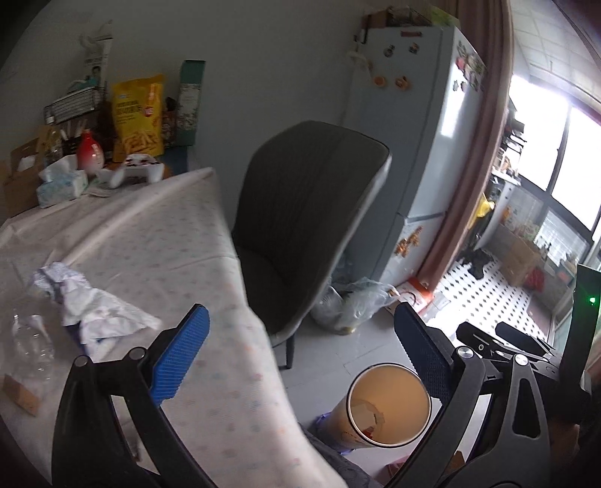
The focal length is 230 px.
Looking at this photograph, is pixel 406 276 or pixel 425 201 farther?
pixel 406 276

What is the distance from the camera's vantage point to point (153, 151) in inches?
24.29

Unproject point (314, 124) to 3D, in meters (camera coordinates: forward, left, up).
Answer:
(0.640, -0.042, 0.353)

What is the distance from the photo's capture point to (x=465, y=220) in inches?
39.56

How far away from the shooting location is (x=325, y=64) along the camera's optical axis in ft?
2.81

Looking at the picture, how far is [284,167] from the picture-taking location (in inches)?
25.87

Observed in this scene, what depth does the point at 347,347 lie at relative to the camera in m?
0.99

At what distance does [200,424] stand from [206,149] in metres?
0.99

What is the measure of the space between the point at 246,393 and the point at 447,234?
4.312ft

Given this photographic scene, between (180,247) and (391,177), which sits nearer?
(180,247)

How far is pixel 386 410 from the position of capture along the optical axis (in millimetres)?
568

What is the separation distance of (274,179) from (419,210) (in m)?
0.64

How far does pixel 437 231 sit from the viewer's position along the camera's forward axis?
1149 millimetres

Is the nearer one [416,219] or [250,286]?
[250,286]

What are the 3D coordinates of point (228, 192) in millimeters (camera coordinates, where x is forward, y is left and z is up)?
(1050, 343, 233)

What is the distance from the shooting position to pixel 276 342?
55.4 cm

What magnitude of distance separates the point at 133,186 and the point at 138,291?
0.34 m

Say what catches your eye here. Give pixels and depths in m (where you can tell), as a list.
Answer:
- table [180,240]: 0.313 m
- brown scrap [19,394]
- grey chair [301,209]: 0.629 m
- round cream trash bin [388,404]: 0.567 m
- clear plastic bottle [31,341]
